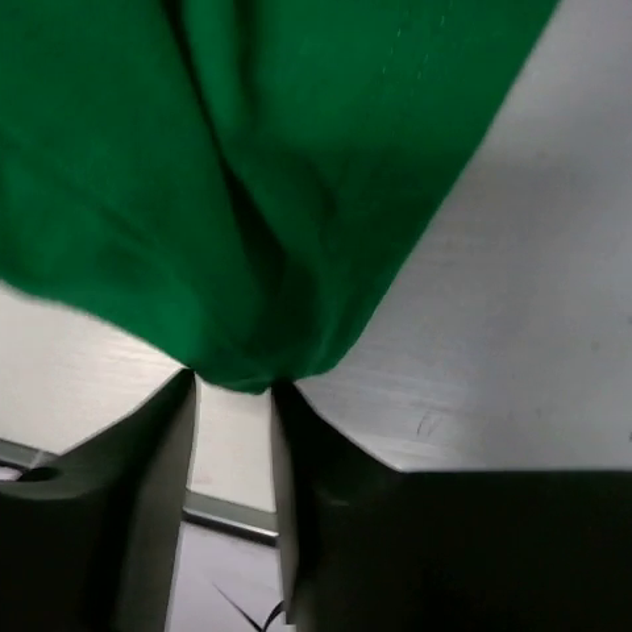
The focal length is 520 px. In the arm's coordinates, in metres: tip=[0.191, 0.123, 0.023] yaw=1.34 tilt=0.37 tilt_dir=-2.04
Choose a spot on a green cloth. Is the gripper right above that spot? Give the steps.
Green cloth: pixel (162, 171)
Where the gripper would land: (232, 381)
Gap right in the picture: about -0.012 m
Gap up in the picture: about 0.066 m
Picture right, in the arm's axes = (cos(yaw), sin(yaw)) = (cos(1.34), sin(1.34)) = (0.229, 0.973)
Picture up, in the arm's axes = (-sin(yaw), cos(yaw)) = (-0.973, 0.229)
Move = gap right * picture right + gap up * picture up = -0.012 * (0.229, 0.973) + 0.066 * (-0.973, 0.229) = (-0.067, 0.003) m
Goal = tip + move = (0.191, 0.123) + (-0.067, 0.003) = (0.124, 0.126) m
Distance to move = sqrt((-0.067)^2 + 0.003^2) = 0.067 m
Lined up (within 0.02 m)? 0.067 >= 0.02, so no
